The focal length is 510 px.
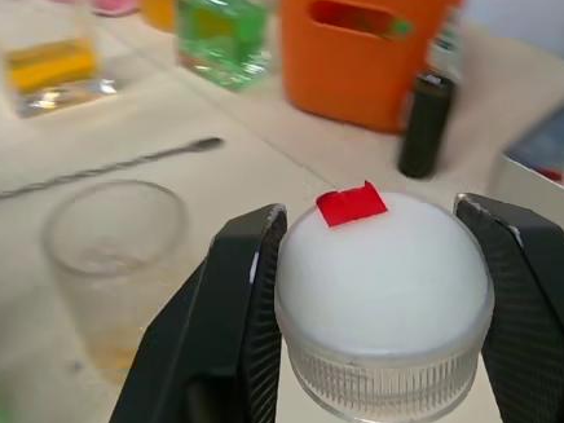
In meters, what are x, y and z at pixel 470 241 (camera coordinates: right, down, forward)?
(0.032, 0.005, 0.085)

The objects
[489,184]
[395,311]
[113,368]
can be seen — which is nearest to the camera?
[395,311]

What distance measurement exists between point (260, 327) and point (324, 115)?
429 millimetres

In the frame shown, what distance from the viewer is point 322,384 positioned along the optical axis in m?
0.079

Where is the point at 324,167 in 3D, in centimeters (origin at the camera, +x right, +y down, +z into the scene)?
(3.6, -3.8, 43.8)

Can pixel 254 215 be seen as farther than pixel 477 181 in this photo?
No

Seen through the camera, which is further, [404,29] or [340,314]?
[404,29]

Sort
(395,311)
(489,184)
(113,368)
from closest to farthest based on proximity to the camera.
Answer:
(395,311) → (113,368) → (489,184)

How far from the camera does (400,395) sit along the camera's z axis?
0.075 meters

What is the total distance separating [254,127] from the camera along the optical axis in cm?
47.7

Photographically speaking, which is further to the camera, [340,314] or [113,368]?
[113,368]

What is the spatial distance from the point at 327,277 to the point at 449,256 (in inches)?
0.79

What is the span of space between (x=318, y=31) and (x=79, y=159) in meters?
0.228

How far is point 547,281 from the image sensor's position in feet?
0.218

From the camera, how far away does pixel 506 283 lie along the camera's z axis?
0.251 feet

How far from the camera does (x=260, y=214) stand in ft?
0.300

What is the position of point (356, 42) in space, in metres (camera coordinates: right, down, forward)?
(0.062, -0.143, 0.415)

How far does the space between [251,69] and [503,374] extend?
0.480 metres

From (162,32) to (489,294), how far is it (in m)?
0.606

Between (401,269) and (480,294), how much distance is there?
0.013 meters

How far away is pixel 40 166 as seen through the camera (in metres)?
0.424

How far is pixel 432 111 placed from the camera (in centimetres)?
37.8

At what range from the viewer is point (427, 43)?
0.399 metres
